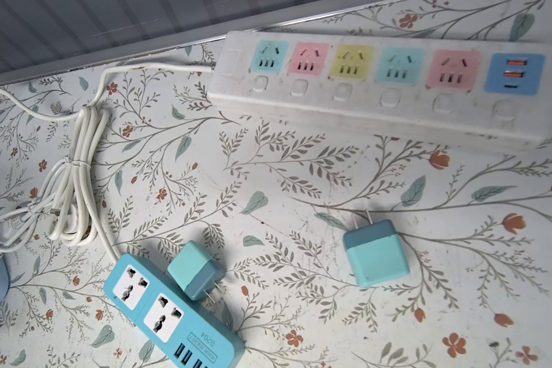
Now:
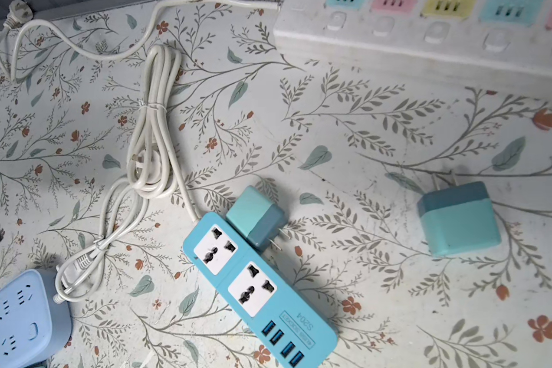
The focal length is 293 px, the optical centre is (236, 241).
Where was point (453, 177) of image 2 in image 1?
[368, 215]
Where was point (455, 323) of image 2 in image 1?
[383, 347]
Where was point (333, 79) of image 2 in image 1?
[265, 131]
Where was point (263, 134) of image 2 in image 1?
[207, 183]
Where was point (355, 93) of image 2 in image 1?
[284, 143]
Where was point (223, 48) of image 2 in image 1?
[167, 106]
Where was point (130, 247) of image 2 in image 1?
[90, 298]
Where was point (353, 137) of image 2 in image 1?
[285, 182]
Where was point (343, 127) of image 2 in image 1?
[276, 174]
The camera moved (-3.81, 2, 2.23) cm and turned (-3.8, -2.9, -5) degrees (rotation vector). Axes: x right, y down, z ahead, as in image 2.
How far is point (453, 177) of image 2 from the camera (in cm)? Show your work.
Match in image 1: (368, 215)
Lens distortion: small
Corrected for the turn = (368, 215) rotated by (3.8, 2.9, 5) degrees = (390, 207)
Disparity in x = 390 − 453 = -63 px
Pixels from centre = 390 − 236 = 154 px
Depth = (focal length × move right − pixels from centre × move ahead) ÷ disparity = (293 × (-3.81) − 154 × 2.23) ÷ (-63) = (-1116.33 − 343.42) ÷ (-63) = -1459.75 ÷ (-63) = 23.2 cm
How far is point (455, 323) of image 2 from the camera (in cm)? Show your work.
Match in image 1: (383, 347)
Lens distortion: small, but non-square pixels can throw off triangulation
Depth ≈ 22.6 cm
